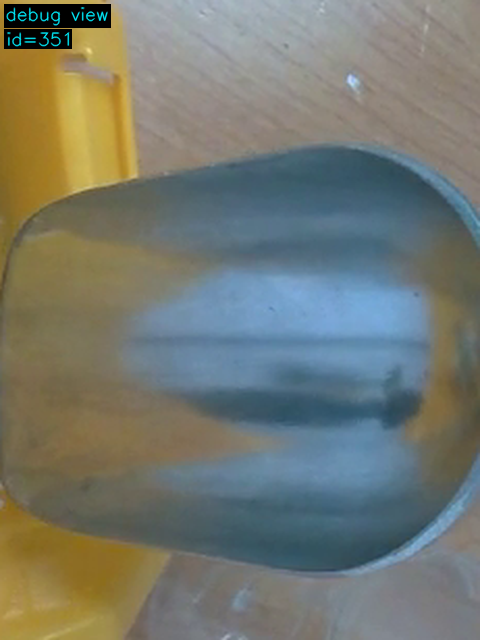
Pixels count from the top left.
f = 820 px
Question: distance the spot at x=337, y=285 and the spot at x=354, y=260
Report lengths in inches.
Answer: 0.2 inches

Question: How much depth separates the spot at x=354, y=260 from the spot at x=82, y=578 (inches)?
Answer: 2.2 inches

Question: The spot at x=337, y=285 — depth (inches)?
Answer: 4.8 inches

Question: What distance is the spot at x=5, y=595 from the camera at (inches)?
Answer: 6.9 inches

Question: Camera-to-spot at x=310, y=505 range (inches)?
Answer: 4.7 inches

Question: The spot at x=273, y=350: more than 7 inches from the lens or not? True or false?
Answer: false

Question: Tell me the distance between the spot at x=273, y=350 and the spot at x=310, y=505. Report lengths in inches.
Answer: 1.0 inches

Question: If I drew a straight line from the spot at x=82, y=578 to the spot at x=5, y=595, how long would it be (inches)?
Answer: 0.7 inches

